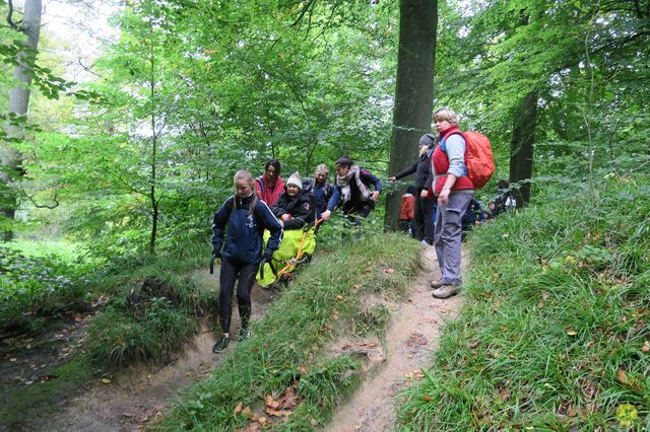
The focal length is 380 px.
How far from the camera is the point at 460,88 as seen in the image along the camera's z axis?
32.9ft

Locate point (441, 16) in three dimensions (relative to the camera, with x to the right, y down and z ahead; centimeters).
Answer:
(371, -636, 1214)

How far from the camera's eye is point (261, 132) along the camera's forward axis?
768 cm

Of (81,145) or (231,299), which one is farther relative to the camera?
(81,145)

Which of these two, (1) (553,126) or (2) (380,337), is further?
(1) (553,126)

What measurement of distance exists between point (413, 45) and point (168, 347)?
6.59 meters

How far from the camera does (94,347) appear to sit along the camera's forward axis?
182 inches

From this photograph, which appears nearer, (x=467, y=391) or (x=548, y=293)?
(x=467, y=391)

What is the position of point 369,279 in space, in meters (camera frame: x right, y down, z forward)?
(0.53, 0.76, 4.58)

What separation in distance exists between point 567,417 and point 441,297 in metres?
2.18

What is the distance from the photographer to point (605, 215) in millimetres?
3832

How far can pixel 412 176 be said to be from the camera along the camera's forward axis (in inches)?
310

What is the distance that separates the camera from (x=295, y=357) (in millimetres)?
3730

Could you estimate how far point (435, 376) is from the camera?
2.98 m

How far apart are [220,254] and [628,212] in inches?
182

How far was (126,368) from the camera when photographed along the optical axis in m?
4.58

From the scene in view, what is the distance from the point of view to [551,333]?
2863mm

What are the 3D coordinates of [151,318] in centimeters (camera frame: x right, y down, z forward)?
(-227, 135, 498)

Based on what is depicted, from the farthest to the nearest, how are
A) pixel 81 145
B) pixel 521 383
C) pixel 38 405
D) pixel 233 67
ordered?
pixel 233 67 > pixel 81 145 > pixel 38 405 > pixel 521 383

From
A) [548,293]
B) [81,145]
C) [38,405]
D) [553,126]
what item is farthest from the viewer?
[553,126]

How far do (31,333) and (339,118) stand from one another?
20.1ft

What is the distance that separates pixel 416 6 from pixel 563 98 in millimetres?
4084

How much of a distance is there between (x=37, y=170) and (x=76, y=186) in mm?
600
